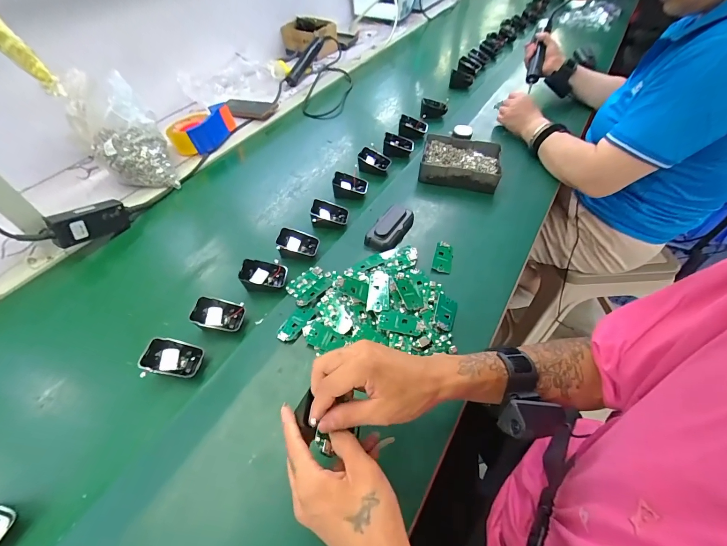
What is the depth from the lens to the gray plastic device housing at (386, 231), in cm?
59.2
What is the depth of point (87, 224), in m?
0.568
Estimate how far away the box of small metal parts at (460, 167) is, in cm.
69.5
